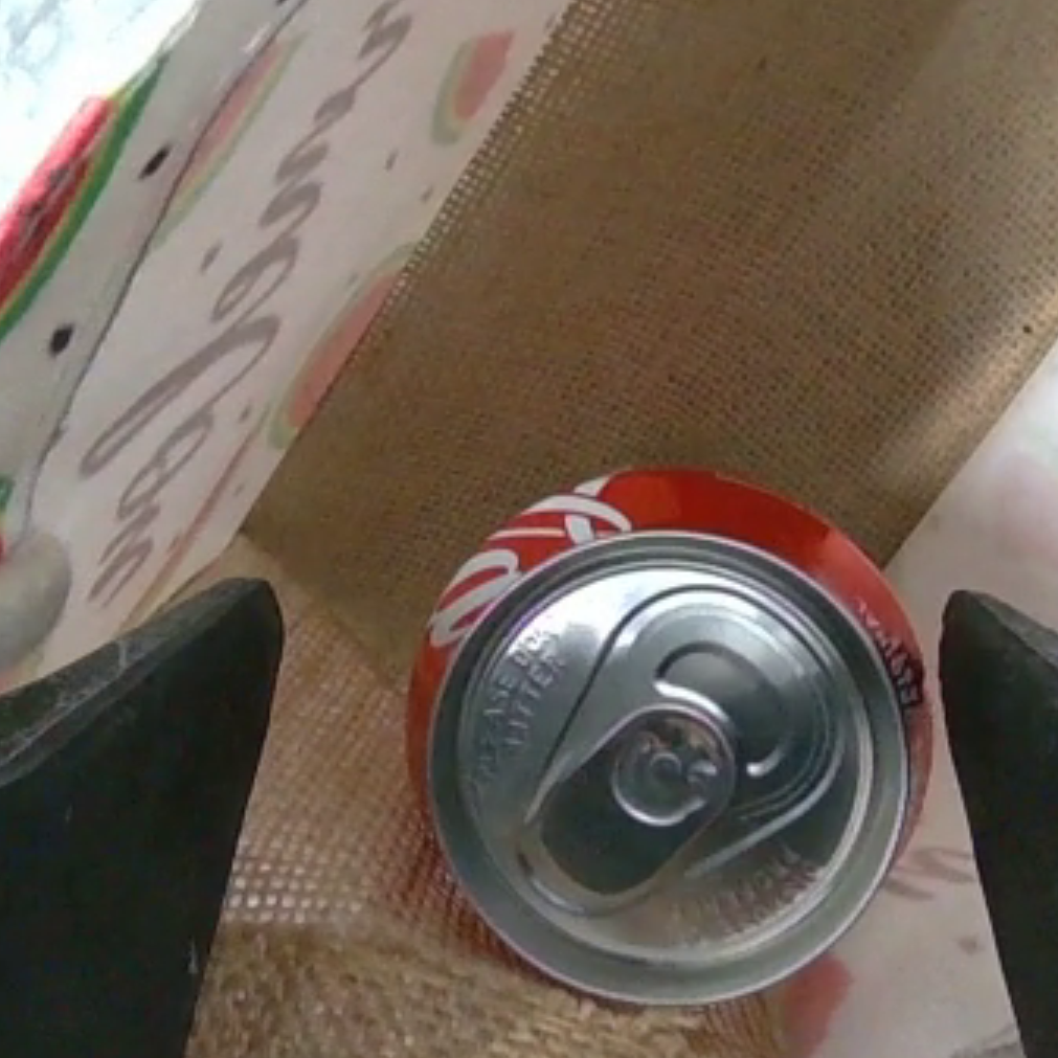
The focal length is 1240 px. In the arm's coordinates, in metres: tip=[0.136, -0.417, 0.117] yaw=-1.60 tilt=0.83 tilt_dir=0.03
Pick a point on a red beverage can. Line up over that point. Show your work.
Red beverage can: pixel (670, 733)
Going straight down, the gripper lands at: (628, 615)
Offset right in the picture ~ 0.006 m
Offset up in the picture ~ -0.012 m
Picture right, in the arm's axes = (cos(yaw), sin(yaw)) = (cos(-1.60), sin(-1.60)) = (-0.029, -1.000)
Picture up, in the arm's axes = (-sin(yaw), cos(yaw)) = (1.000, -0.029)
Move = offset right * picture right + offset up * picture up = 0.006 * (-0.029, -1.000) + (-0.012) * (1.000, -0.029) = (-0.012, -0.006) m
Target = tip + move = (0.136, -0.417) + (-0.012, -0.006) = (0.124, -0.423) m
Distance to move = sqrt((-0.012)**2 + (-0.006)**2) = 0.013 m
Lined up to begin with (within 0.02 m)? 0.013 < 0.02, so yes
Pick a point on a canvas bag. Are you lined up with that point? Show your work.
Canvas bag: pixel (780, 111)
Going straight down, the gripper lands at: (628, 615)
Offset right in the picture ~ 0.023 m
Offset up in the picture ~ 0.082 m
Picture right, in the arm's axes = (cos(yaw), sin(yaw)) = (cos(-1.60), sin(-1.60)) = (-0.029, -1.000)
Picture up, in the arm's axes = (-sin(yaw), cos(yaw)) = (1.000, -0.029)
Move = offset right * picture right + offset up * picture up = 0.023 * (-0.029, -1.000) + 0.082 * (1.000, -0.029) = (0.081, -0.025) m
Target = tip + move = (0.136, -0.417) + (0.081, -0.025) = (0.217, -0.442) m
Distance to move = sqrt(0.081**2 + (-0.025)**2) = 0.085 m
Lined up (within 0.02 m)? 0.085 >= 0.02, so no
